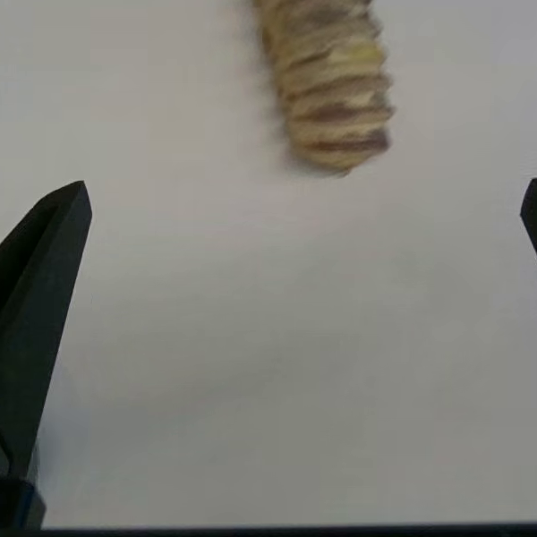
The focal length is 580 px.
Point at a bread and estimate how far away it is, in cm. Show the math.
Location: (319, 29)
Edges: (266, 51), (378, 25)
Size in pixels = sqrt((378 - 266)^2 + (51 - 25)^2) = 115 px
Real size ≈ 6.6 cm
Depth = focal length * real size / size in pixels = 580 * 6.6 / 115 = 33.3 cm
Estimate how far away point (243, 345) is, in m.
0.34
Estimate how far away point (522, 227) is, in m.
0.41
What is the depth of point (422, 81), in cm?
38.9
